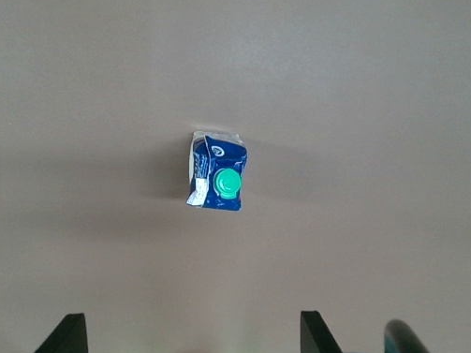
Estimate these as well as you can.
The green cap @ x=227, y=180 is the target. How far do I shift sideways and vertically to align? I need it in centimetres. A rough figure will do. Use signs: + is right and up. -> 2, 4
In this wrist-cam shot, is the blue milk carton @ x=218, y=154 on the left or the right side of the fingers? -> right
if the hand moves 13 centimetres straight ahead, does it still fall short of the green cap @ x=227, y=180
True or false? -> true
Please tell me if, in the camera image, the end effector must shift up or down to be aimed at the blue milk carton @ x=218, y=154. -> up
